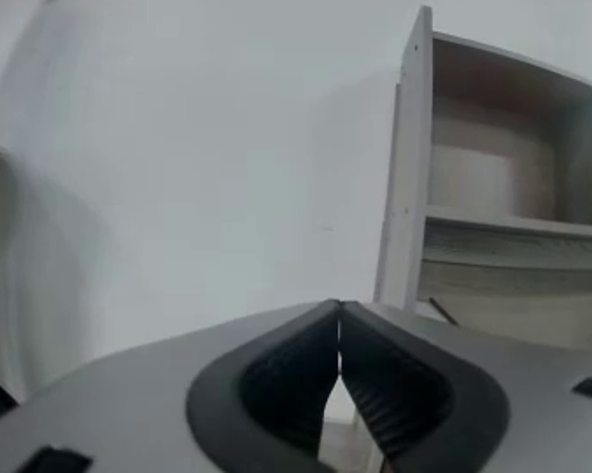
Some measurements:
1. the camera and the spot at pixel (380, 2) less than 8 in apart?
no
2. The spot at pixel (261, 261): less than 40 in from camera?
yes
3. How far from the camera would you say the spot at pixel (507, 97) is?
~11.5 in
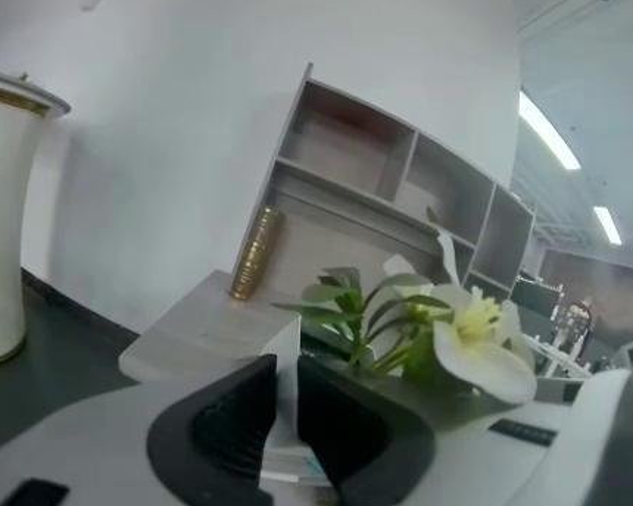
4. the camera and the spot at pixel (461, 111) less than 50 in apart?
yes
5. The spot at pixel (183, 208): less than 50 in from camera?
yes
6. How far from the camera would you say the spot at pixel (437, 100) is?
~25.9 in
